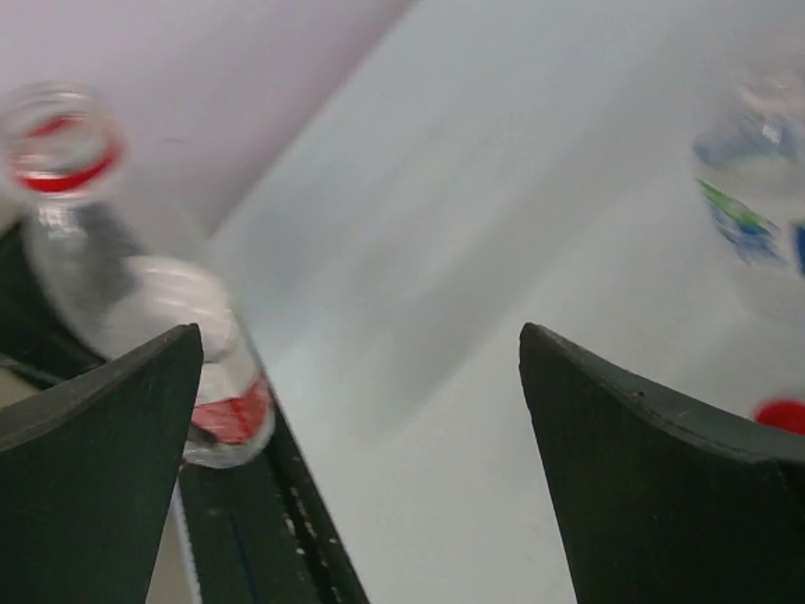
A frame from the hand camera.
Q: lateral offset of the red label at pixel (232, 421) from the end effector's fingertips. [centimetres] left 6
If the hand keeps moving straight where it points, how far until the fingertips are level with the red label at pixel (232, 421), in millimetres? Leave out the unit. 27
